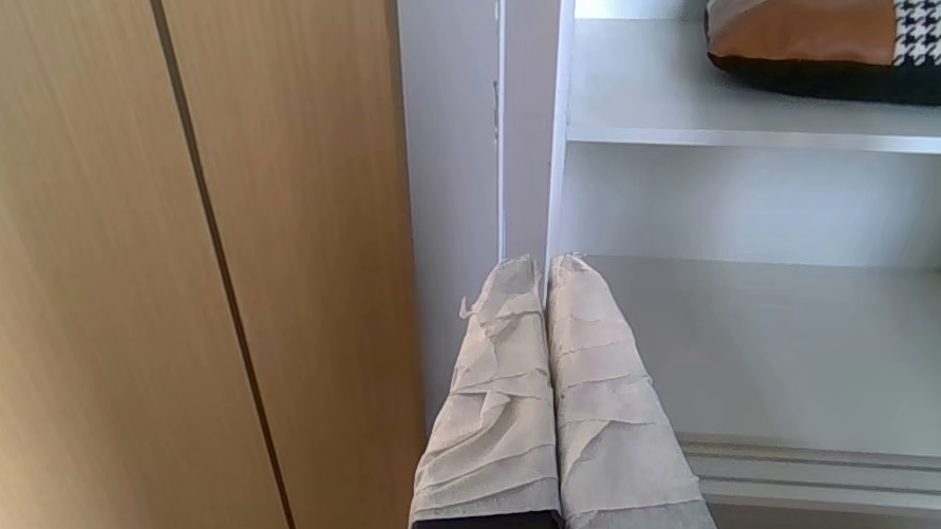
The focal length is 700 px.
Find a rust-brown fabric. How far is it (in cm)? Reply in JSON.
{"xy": [810, 12], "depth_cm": 76.4}
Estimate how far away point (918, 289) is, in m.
1.283
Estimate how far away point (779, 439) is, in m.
1.025
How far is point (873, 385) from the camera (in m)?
1.097
